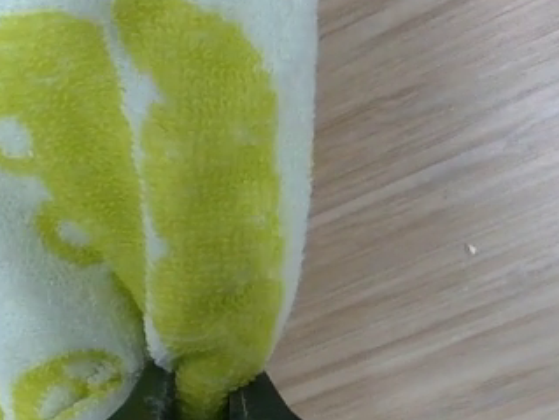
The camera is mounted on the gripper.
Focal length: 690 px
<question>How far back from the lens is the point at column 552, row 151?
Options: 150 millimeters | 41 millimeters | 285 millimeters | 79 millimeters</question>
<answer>150 millimeters</answer>
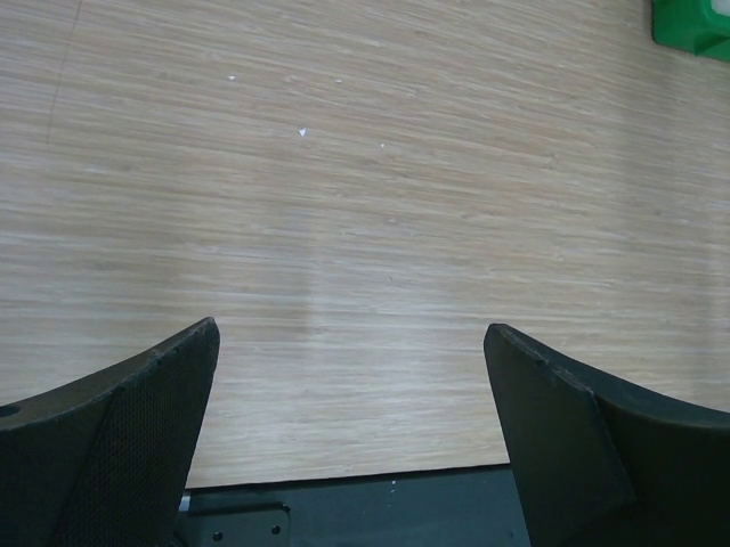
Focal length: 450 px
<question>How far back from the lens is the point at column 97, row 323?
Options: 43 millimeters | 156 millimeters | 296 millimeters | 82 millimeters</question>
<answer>296 millimeters</answer>
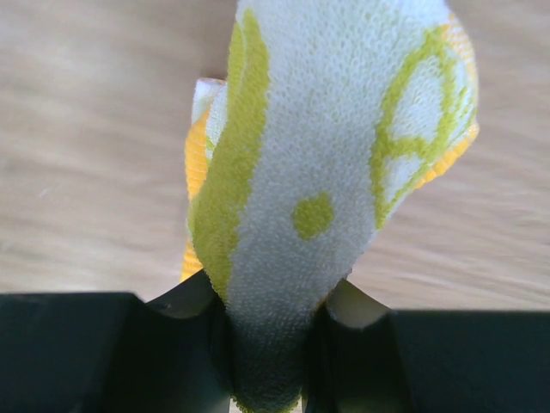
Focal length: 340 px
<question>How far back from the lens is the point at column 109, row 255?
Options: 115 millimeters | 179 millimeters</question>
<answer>179 millimeters</answer>
